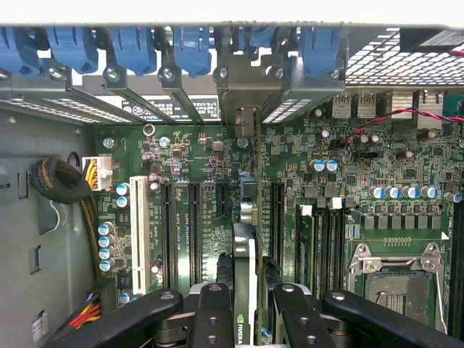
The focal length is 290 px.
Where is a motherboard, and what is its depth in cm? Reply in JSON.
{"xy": [355, 217], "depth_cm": 21.9}
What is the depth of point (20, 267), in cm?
14.8
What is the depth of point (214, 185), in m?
0.217
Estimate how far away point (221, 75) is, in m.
0.104
